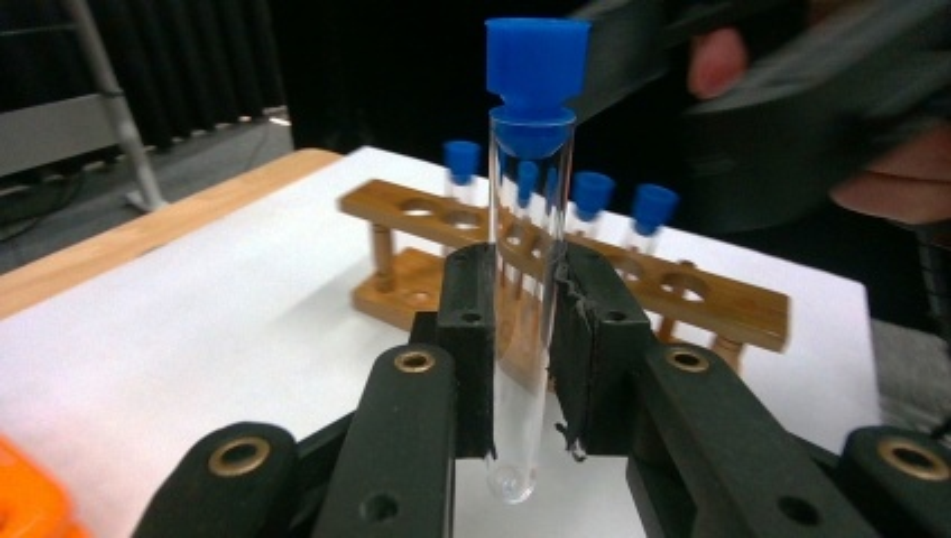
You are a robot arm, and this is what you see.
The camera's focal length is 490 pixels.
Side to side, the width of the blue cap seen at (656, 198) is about 17 mm.
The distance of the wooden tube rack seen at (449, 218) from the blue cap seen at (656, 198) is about 112 mm.
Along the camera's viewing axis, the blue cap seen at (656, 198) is 215 mm out.
